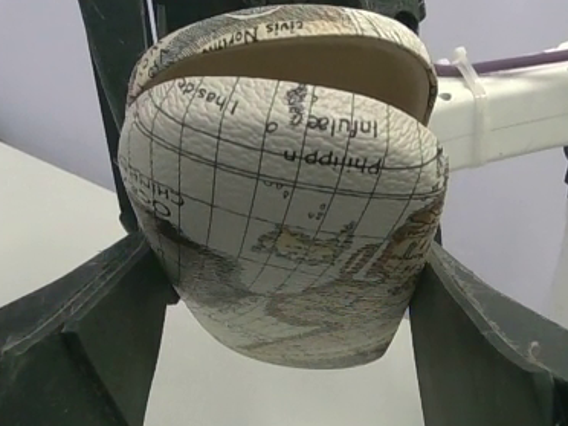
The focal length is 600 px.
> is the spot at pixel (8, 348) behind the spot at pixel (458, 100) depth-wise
Nope
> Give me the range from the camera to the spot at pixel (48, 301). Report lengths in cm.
9.9
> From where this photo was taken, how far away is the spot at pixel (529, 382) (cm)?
6.6
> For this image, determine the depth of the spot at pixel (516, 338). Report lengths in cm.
8.3
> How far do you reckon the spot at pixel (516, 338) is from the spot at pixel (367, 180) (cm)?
3.2
